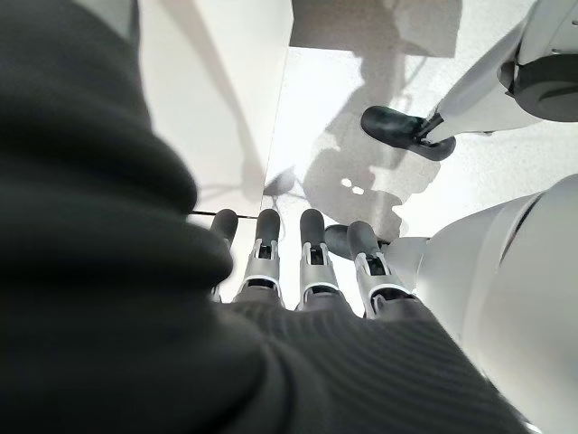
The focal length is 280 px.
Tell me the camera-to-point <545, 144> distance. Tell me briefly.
Looks like 22.2 in.
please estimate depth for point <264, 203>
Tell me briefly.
23.6 in or so.
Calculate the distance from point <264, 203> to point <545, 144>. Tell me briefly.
It comes to 21.9 in.
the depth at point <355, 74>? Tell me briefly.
Approximately 24.5 in.
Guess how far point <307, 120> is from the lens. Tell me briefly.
Close to 24.2 in.
